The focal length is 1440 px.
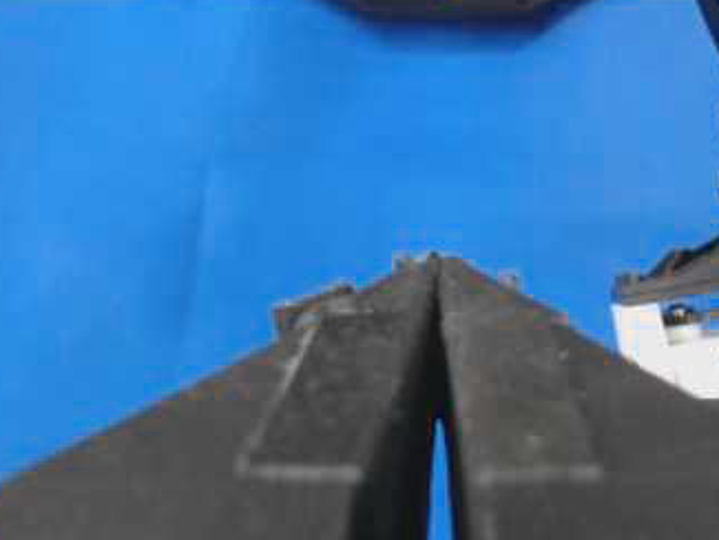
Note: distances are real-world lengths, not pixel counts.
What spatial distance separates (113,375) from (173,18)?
0.910 ft

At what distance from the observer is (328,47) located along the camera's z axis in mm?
737

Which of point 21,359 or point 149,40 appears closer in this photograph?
point 21,359

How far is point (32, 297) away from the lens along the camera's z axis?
581 millimetres

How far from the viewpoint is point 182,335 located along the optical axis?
56.2 cm

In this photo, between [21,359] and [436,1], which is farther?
[436,1]

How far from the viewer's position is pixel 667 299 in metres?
0.397

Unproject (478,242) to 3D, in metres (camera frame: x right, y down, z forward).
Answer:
(0.051, -0.012, 0.607)

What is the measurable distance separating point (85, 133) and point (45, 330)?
140 millimetres

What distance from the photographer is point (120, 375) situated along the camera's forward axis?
0.544m

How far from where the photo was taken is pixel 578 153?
0.660 meters

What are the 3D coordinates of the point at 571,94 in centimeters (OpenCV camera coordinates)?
(10.4, -8.6, 70.0)

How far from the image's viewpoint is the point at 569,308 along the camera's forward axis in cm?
57.2

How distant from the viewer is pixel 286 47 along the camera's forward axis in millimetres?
737

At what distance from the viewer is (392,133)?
2.211 ft

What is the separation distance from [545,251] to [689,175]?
0.090m

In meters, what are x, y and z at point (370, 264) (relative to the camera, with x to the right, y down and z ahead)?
(0.005, -0.002, 0.596)

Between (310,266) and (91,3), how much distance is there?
0.852ft

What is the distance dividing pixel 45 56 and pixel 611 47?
0.287 metres

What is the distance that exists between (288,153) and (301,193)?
0.033 metres
